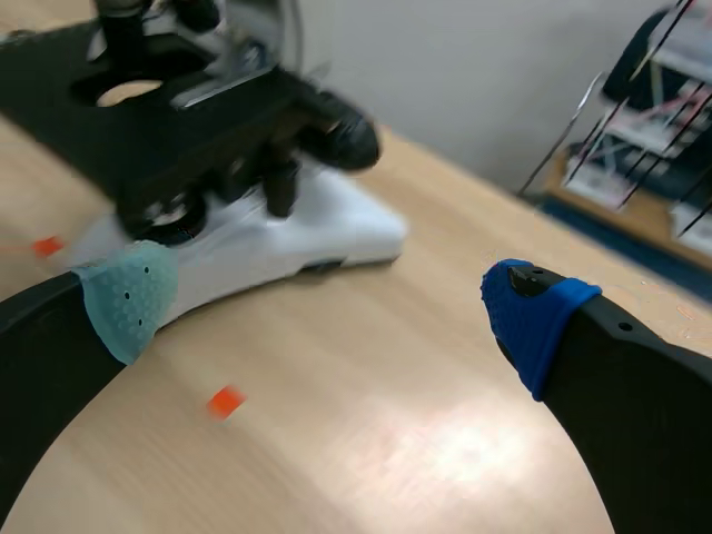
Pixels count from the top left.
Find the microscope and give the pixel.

x=257, y=238

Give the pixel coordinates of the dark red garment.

not in the image

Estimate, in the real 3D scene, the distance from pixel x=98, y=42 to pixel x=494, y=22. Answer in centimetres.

118.4 centimeters

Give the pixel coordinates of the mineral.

mineral not visible

